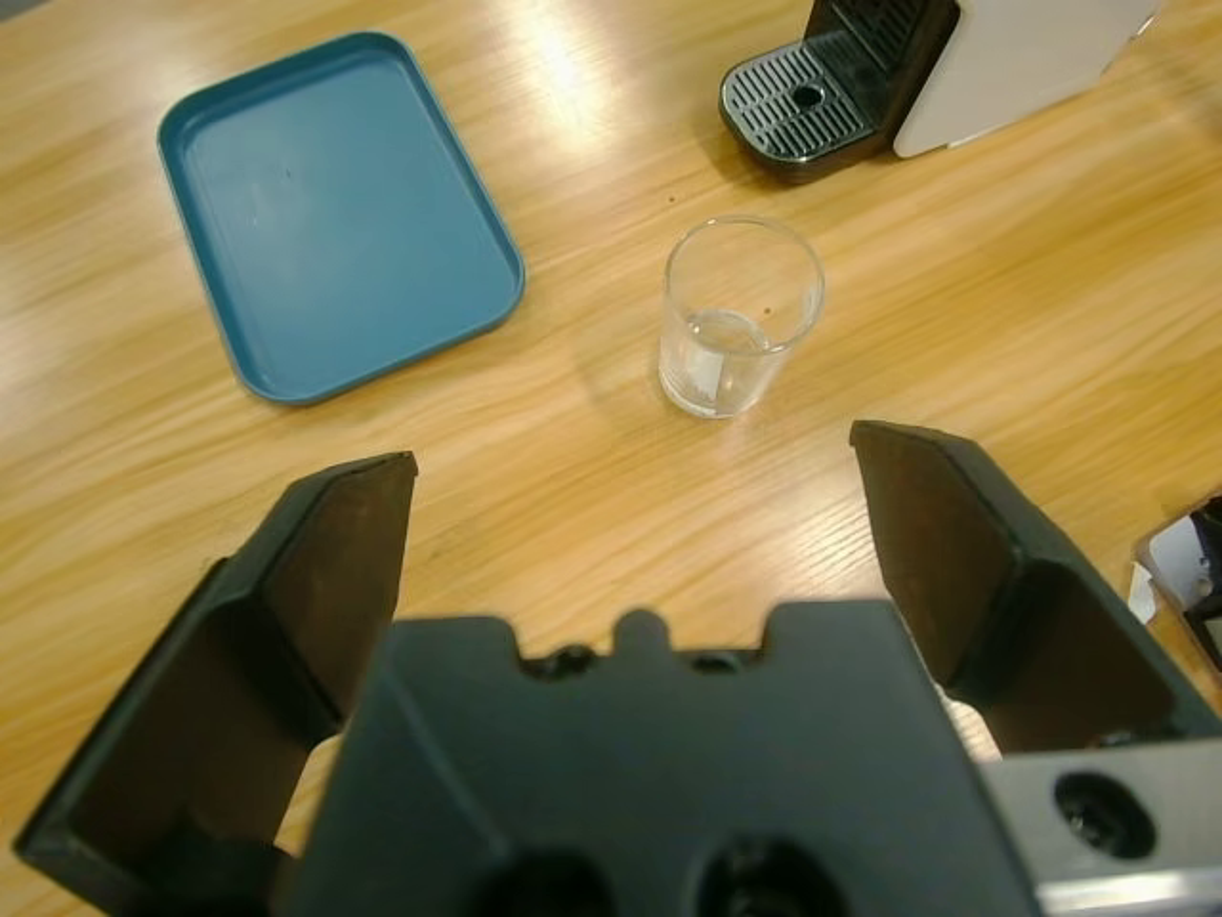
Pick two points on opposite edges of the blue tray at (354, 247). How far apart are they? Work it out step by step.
Actual size ~ 17.5 cm
Edge pixels: (199, 269), (469, 161)
Size in the image = sqrt((469 - 199)**2 + (269 - 161)**2) = 291 px
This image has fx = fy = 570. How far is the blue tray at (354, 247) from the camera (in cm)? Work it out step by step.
Distance from the camera = focal length * actual size / size in the image = 570 * 17.5 / 291 = 34.3 cm
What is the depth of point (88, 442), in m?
0.32
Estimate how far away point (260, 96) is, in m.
0.37
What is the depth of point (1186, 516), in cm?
31.0
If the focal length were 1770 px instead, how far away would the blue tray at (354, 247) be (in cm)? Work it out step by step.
Distance from the camera = focal length * actual size / size in the image = 1770 * 17.5 / 291 = 106.4 cm
